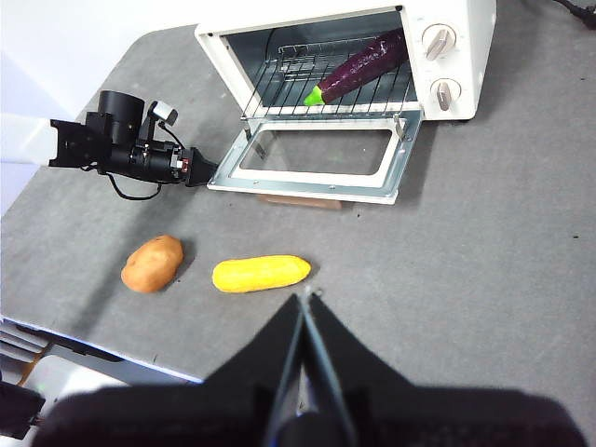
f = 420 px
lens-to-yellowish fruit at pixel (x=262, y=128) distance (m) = No yellowish fruit in this image.
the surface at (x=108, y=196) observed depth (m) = 0.790
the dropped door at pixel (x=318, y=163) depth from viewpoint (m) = 0.648
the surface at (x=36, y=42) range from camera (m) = 1.264
